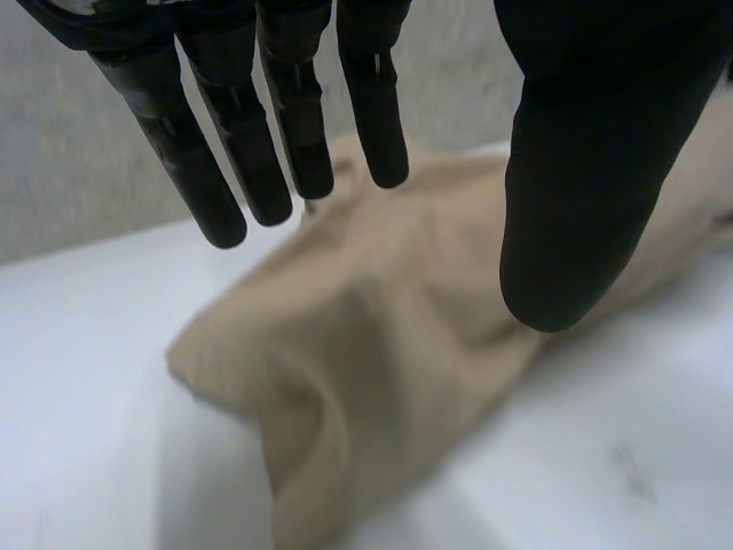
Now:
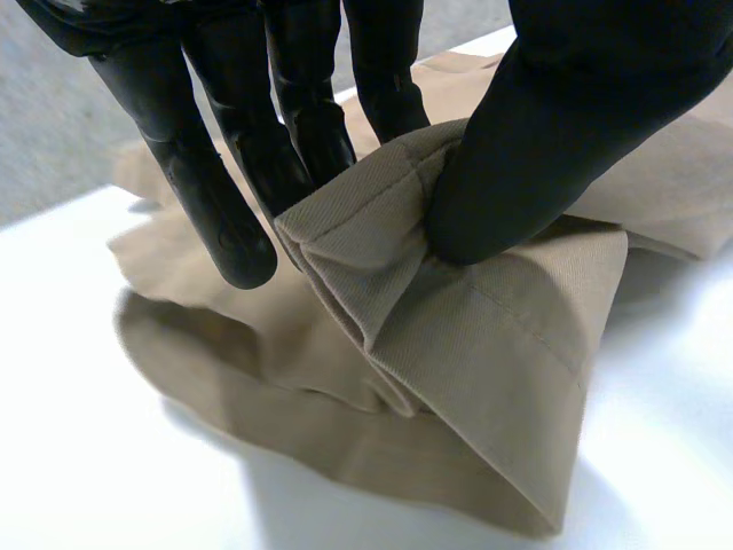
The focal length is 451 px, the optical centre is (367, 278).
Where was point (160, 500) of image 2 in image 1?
out of view
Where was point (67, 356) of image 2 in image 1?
[98, 400]
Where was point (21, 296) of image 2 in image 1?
[51, 330]
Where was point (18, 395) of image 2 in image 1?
[44, 437]
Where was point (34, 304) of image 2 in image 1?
[65, 340]
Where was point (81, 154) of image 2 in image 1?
[124, 197]
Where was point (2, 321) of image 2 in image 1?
[30, 354]
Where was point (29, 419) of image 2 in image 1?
[54, 465]
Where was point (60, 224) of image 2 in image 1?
[93, 262]
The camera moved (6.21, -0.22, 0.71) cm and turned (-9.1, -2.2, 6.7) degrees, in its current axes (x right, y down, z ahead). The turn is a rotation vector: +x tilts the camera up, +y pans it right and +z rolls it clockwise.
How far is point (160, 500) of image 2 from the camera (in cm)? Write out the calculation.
Same point in image 1: out of view, so can't triangulate
Depth by eye ≈ 28.1 cm
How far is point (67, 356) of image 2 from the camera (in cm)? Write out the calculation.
Same point in image 1: (98, 400)
Lens distortion: small
Corrected for the turn = (98, 400) rotated by (9.1, 2.2, -6.7) degrees = (141, 352)
Parallax in x = 141 − 67 = 74 px
Pixels from centre = 141 − 367 = -226 px
Depth = (focal length × move right − pixels from centre × move ahead) ÷ parallax = (451 × 6.21 − (-226) × 0.71) ÷ 74 = (2800.71 − (-160.46)) ÷ 74 = 2961.17 ÷ 74 = 40.0 cm
